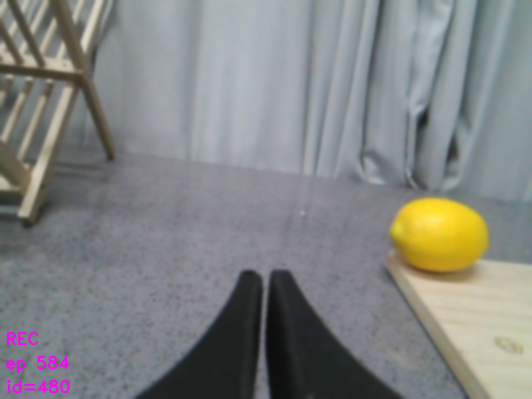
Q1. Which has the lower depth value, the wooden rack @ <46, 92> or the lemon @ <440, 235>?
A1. lemon

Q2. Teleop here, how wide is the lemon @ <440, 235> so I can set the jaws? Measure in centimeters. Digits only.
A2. 8.3

